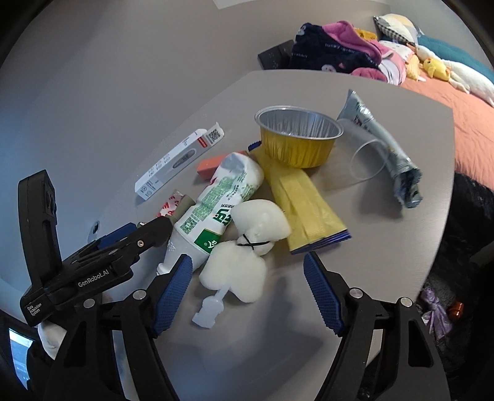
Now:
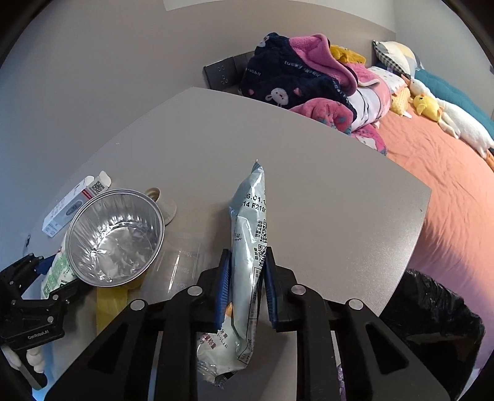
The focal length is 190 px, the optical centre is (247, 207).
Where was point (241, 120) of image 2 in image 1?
[322, 82]
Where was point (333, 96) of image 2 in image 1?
[369, 66]
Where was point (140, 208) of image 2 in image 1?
[301, 116]
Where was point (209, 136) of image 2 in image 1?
[305, 92]
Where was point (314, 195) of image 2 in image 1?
[393, 111]
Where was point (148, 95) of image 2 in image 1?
[219, 77]
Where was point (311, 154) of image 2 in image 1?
[380, 94]
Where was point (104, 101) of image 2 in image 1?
[180, 83]
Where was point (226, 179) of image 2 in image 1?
[338, 110]
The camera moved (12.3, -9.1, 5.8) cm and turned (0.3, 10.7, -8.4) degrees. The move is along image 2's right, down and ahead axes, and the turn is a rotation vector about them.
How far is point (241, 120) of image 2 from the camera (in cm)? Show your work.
Same point in image 1: (322, 82)
Lens distortion: too large to triangulate
Estimated depth ≈ 23.6 cm
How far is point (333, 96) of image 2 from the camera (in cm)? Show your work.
Same point in image 1: (369, 66)
Lens distortion: too large to triangulate
Estimated depth ≈ 29.0 cm
